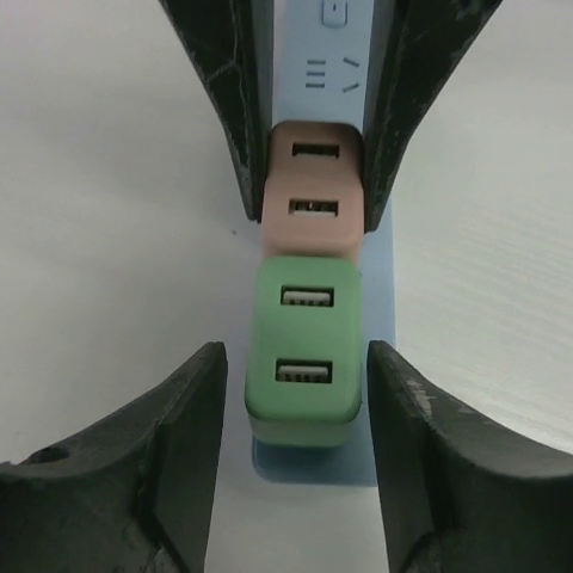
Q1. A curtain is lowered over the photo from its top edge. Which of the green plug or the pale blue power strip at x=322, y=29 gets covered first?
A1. the pale blue power strip

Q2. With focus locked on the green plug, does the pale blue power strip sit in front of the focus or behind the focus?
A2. behind the focus

